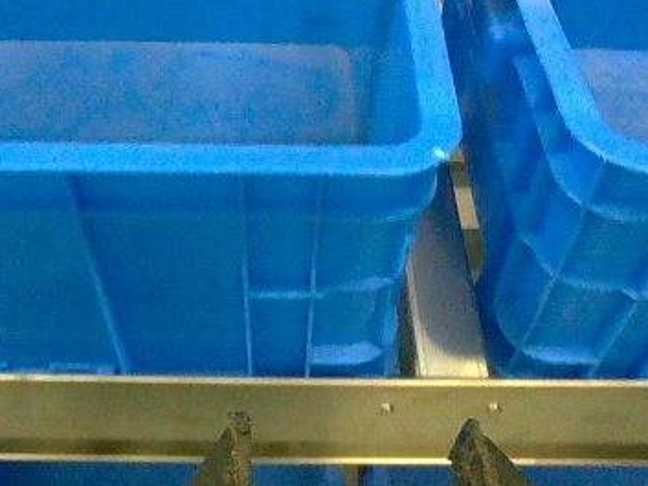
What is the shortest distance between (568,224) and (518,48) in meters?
0.090

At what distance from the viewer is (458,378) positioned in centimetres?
36.1

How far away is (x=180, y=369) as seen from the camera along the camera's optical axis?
14.08 inches

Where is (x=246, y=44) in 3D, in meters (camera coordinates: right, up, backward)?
(-0.059, 0.152, -0.571)

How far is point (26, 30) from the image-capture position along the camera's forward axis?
0.562 m

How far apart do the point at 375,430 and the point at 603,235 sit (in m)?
0.159

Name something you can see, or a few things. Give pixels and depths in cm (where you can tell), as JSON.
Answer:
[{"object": "grey metal shelf rail", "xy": [274, 419], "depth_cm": 37.5}, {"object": "large deep bright-blue plastic crate", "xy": [52, 158]}]

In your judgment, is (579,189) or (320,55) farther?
(320,55)

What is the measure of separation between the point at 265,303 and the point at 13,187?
4.50 inches

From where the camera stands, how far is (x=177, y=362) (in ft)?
1.158

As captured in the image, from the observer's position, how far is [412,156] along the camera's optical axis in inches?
10.35

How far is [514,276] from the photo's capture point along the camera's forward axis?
35.9 cm

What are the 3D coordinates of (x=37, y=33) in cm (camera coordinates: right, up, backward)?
(-22.0, 16.1, -56.3)

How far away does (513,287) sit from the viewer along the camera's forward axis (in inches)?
14.28

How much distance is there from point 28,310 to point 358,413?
0.557 ft

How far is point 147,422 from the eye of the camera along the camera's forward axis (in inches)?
14.84

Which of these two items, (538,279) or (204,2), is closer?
(538,279)

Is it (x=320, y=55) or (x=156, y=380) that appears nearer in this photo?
(x=156, y=380)
